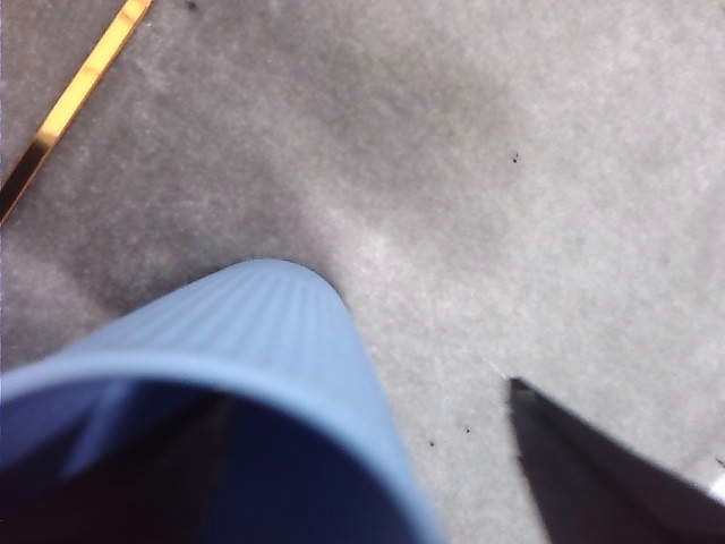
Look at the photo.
farther from camera (the point at [355, 375] vs the point at [342, 443]): The point at [355, 375]
farthest of the point at [293, 271] and the point at [280, 317]: The point at [293, 271]
3D dist the point at [280, 317] to the point at [342, 443]: 3 cm
